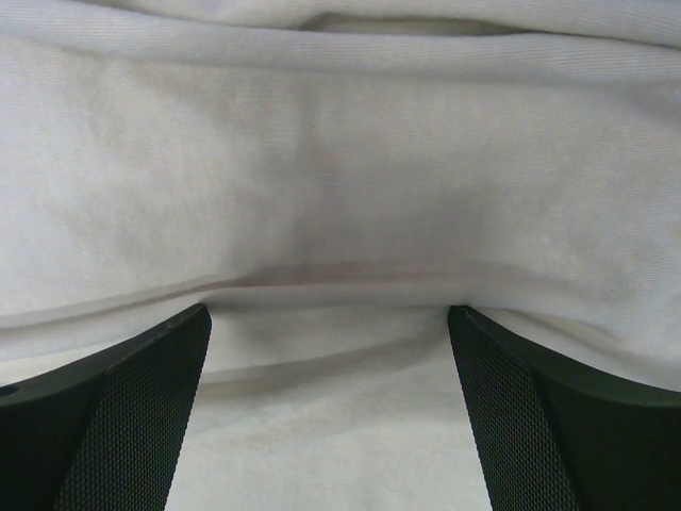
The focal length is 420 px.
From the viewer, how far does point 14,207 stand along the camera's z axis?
0.509ft

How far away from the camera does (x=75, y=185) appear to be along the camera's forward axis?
149 millimetres

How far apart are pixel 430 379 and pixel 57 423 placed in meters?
0.128

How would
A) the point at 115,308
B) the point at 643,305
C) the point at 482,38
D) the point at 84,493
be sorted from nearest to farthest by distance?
the point at 84,493, the point at 482,38, the point at 643,305, the point at 115,308

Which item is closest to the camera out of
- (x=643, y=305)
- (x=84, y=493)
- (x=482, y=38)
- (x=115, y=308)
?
(x=84, y=493)

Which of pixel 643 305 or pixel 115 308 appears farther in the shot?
pixel 115 308

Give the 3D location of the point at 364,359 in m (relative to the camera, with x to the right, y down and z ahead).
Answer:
(0.008, 0.040, 0.165)

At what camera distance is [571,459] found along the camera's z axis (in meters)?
0.069

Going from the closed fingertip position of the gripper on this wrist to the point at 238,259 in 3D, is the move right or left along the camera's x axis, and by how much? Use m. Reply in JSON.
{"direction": "left", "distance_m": 0.033}

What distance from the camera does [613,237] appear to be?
0.452 feet

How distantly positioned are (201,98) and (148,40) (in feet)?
0.074

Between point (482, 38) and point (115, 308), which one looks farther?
point (115, 308)

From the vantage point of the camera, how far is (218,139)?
0.138 meters

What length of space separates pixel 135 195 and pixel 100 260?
0.033 meters

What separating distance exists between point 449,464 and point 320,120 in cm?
15.3

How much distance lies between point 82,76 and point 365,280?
0.382 feet

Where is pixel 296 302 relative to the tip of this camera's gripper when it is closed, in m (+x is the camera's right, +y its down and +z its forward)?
(-0.012, -0.003, 0.010)

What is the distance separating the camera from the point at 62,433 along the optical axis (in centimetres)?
7.3

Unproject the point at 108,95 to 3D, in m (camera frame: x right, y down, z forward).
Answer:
(-0.078, -0.054, 0.136)

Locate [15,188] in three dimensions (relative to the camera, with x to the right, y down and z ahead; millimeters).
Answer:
(-121, -25, 152)

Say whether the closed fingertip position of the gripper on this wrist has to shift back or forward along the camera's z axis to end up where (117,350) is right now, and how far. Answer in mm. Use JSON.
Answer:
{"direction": "back", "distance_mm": 47}

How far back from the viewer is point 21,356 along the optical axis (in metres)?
0.182

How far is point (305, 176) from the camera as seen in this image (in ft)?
0.460

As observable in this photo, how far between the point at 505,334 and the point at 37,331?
186 mm

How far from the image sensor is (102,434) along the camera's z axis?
8.4 cm

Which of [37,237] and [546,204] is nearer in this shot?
[546,204]

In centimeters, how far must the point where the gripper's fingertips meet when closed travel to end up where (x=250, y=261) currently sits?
3.4
